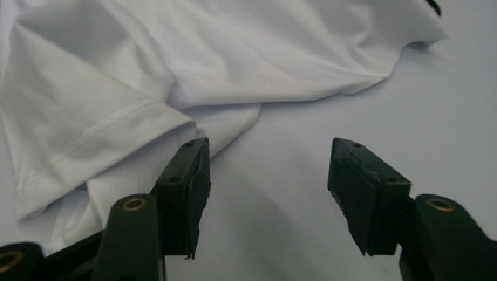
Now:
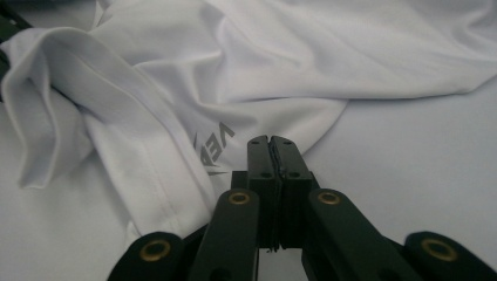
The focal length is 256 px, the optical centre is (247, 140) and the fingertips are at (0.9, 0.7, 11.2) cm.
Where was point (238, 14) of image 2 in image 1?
[160, 28]
